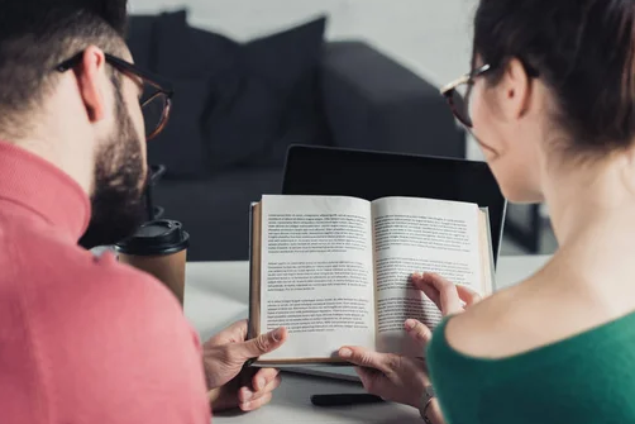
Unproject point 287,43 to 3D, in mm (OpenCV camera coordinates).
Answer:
(-103, -584, 2866)

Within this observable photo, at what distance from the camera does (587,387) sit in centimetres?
71

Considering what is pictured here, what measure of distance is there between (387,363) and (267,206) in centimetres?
26

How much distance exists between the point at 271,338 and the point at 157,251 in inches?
10.0

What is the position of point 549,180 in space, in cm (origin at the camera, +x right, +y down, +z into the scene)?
(23, -3, 82)

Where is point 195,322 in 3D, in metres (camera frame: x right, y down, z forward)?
(-0.20, 0.18, 1.33)

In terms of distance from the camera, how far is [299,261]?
1.10 metres

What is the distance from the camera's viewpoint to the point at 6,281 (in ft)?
2.03

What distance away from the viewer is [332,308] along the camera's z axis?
108cm

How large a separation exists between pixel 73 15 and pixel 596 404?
0.61m

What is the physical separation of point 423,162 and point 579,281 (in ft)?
2.04

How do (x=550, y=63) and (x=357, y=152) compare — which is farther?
(x=357, y=152)

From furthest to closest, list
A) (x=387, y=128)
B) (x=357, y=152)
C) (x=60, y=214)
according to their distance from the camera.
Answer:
1. (x=387, y=128)
2. (x=357, y=152)
3. (x=60, y=214)

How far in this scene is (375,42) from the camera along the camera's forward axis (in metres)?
3.40

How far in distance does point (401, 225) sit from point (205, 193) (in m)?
1.55

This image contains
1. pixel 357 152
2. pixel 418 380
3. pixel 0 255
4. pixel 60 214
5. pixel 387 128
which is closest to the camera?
pixel 0 255

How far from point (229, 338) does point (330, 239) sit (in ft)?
0.63

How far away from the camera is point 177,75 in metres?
2.79

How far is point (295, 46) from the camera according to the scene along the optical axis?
2866 mm

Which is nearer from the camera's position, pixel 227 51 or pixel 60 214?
pixel 60 214

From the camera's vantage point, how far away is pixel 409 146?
8.36ft

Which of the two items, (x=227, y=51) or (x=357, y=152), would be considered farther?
(x=227, y=51)

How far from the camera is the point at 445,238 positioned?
3.75ft
